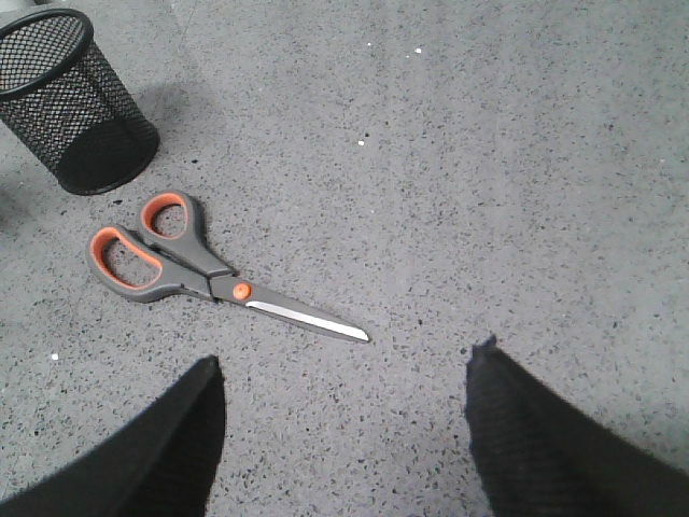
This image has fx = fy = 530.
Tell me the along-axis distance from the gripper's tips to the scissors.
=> 7.7 inches
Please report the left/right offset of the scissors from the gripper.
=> left: 3.7 inches
